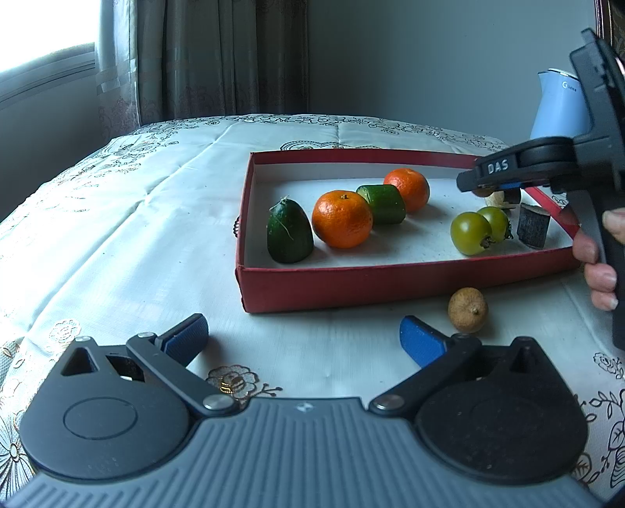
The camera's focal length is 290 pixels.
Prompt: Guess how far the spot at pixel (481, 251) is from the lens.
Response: 20.6 centimeters

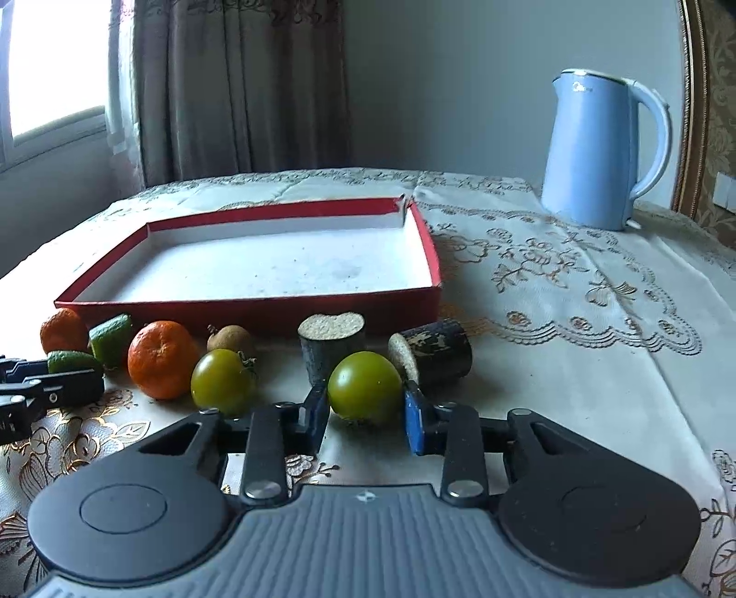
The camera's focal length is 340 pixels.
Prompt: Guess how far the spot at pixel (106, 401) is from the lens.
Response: 15.9 centimeters

